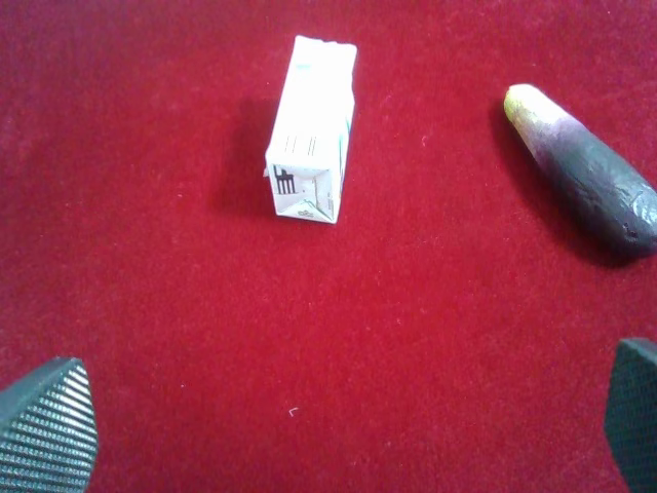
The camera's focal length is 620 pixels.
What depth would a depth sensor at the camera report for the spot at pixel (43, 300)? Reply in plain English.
Its depth is about 15.2 inches.
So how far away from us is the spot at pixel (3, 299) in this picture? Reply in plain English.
It's 15.2 inches away.
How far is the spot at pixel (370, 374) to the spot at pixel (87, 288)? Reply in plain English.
Just about 7.2 inches.
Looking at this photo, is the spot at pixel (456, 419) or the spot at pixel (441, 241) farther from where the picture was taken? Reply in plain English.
Looks like the spot at pixel (441, 241).
